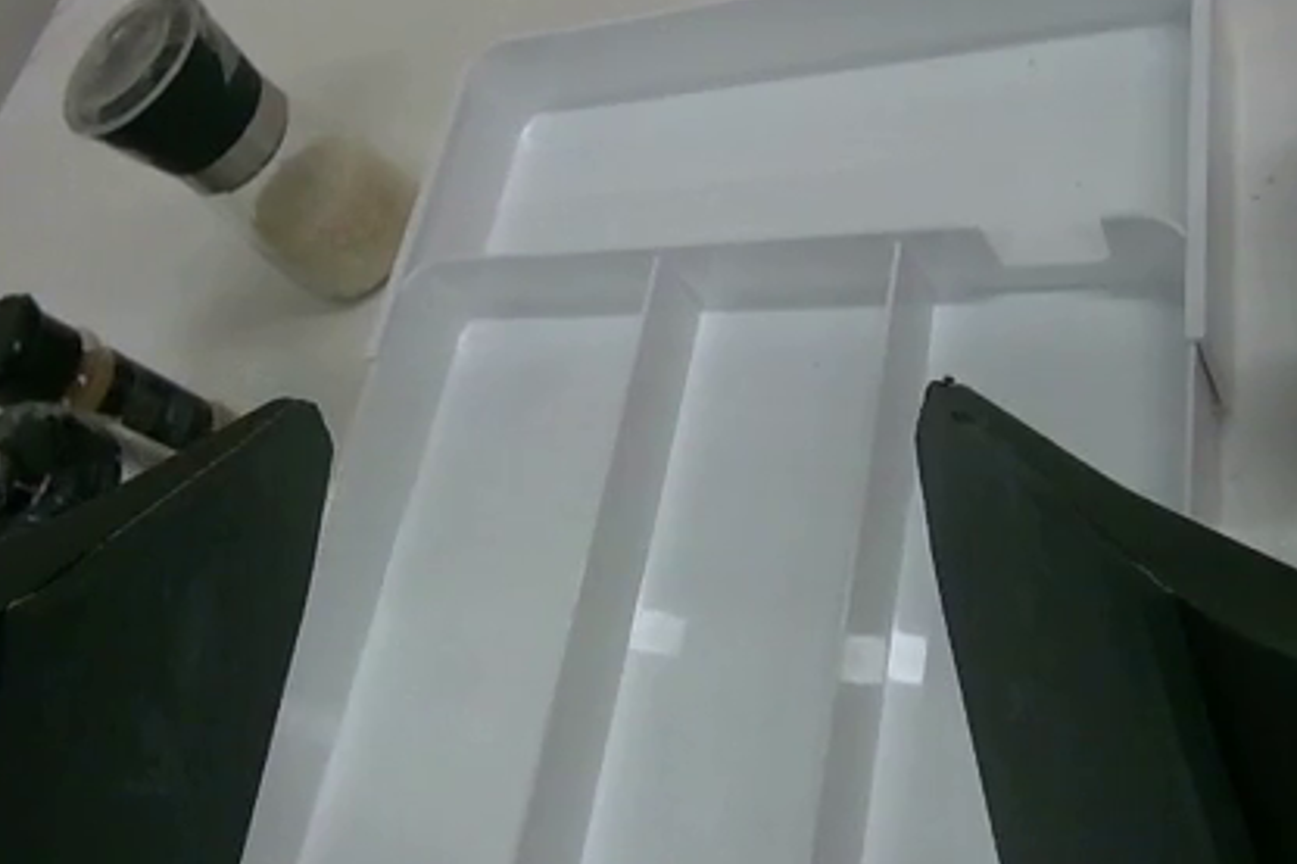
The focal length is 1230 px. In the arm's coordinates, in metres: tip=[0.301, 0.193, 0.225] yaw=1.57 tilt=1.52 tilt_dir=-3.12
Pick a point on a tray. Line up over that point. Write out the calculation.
Tray: pixel (843, 126)
Going straight down, the gripper lands at: (1052, 779)
Offset right in the picture ≈ -0.026 m
Offset up in the picture ≈ 0.215 m
Picture right, in the arm's axes = (cos(yaw), sin(yaw)) = (cos(1.57), sin(1.57)) = (0.001, 1.000)
Picture up, in the arm's axes = (-sin(yaw), cos(yaw)) = (-1.000, 0.001)
Move = offset right × picture right + offset up × picture up = -0.026 × (0.001, 1.000) + 0.215 × (-1.000, 0.001) = (-0.215, -0.026) m
Goal = tip + move = (0.301, 0.193) + (-0.215, -0.026) = (0.086, 0.167) m
Length of the move = √((-0.215)² + (-0.026)²) = 0.217 m
Already lined up (within 0.02 m)? 0.217 ≥ 0.02, so no
